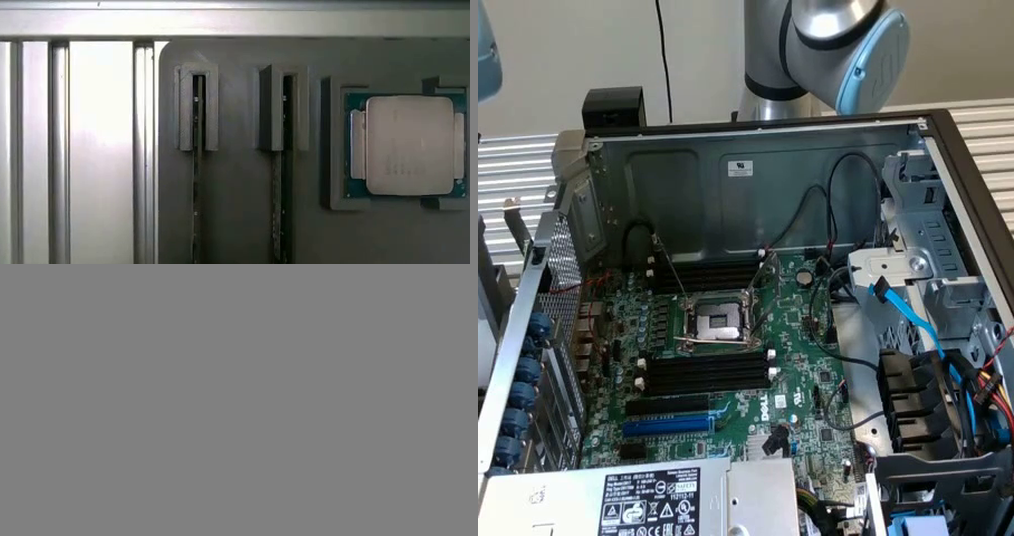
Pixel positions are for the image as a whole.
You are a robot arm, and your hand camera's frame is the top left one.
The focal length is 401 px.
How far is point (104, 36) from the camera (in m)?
0.19
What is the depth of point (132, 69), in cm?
19.2
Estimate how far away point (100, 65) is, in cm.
19.1
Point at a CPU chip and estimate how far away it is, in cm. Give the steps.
Position in the image: (406, 145)
Endpoints: (347, 145), (464, 145)
Span in the image = 464 - 347 = 117 px
Actual span ~ 5.0 cm
Distance = focal length * actual span / span in the image = 401 * 5.0 / 117 = 17.1 cm
